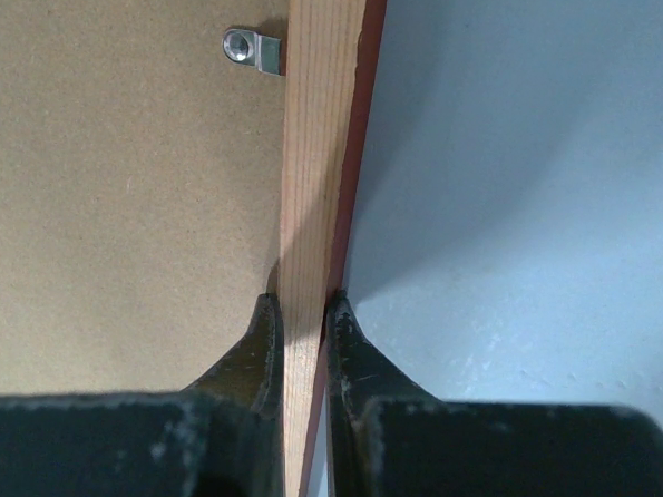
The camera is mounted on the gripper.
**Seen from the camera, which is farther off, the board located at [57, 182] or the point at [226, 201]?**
board located at [57, 182]

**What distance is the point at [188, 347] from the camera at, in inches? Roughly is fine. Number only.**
7

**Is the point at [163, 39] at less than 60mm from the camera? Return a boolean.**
false

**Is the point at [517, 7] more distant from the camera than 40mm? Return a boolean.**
true

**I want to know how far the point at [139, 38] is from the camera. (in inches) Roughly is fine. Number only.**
5

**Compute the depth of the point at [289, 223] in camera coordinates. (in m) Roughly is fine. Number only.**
0.12

